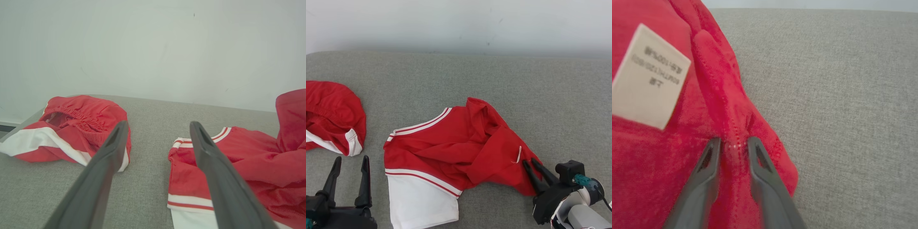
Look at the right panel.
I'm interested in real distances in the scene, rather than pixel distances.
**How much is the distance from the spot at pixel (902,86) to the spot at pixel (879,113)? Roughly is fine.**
4 cm

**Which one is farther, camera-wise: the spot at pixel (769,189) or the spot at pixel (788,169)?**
the spot at pixel (788,169)

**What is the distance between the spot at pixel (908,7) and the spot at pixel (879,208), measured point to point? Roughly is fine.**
48 cm

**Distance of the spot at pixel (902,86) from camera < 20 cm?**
yes

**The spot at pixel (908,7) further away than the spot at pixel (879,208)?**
yes

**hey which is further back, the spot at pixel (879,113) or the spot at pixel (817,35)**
the spot at pixel (817,35)

